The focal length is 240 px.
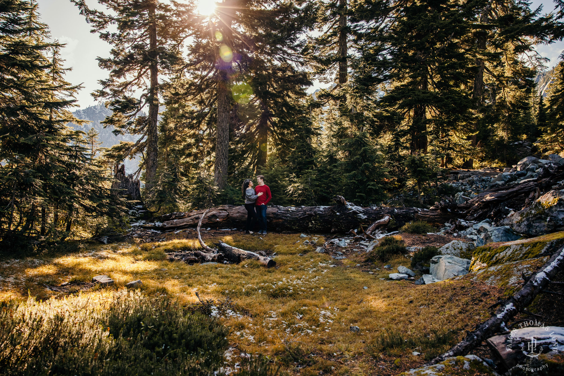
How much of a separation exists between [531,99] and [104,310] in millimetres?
47527

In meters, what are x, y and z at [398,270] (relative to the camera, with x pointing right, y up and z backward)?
(3.15, -2.24, -6.44)

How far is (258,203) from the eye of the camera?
11.1m

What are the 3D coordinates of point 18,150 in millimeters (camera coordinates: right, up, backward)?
(-8295, 1177, -7473)

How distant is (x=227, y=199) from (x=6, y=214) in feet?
29.7

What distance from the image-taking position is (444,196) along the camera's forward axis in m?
12.6

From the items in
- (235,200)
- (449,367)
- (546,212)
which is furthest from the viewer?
(235,200)

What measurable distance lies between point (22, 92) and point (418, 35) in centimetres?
2097

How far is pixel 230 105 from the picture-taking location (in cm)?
1828

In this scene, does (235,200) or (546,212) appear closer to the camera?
(546,212)

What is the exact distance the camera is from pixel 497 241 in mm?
5848

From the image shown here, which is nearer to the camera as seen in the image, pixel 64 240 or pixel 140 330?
pixel 140 330

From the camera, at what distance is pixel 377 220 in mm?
10578

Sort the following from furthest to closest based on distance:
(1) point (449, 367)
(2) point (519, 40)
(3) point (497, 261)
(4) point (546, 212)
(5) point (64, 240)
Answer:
(2) point (519, 40)
(5) point (64, 240)
(4) point (546, 212)
(3) point (497, 261)
(1) point (449, 367)

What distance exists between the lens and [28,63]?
28.5ft

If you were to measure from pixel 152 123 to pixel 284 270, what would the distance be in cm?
1609

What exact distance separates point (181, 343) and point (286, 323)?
1.81 meters

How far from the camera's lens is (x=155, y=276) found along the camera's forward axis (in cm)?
604

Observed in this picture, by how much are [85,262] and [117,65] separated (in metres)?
15.3

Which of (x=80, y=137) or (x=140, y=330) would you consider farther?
(x=80, y=137)

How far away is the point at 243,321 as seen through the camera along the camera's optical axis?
4.10 metres

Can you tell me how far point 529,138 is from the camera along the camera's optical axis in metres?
28.5

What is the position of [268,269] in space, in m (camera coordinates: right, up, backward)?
(-0.40, -2.42, -7.02)
